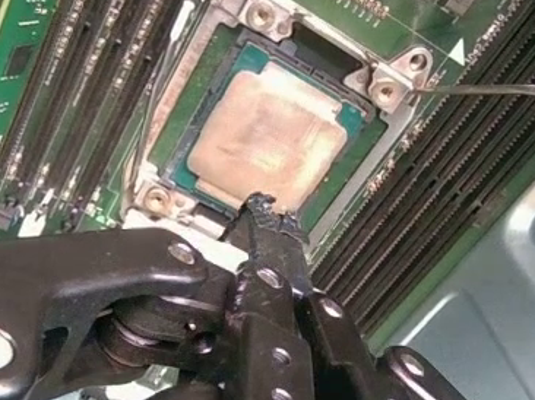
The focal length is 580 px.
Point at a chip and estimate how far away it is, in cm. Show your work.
Pixel: (272, 137)
Opposite edges: (233, 206), (305, 81)
Span in pixels = √((305 − 233)² + (206 − 81)²) = 144 px
Physical span ≈ 4.8 cm
Depth = focal length × physical span / span in pixels = 580 × 4.8 / 144 = 19.3 cm
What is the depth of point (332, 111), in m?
0.186
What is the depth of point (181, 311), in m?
0.109
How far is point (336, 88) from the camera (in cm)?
18.5
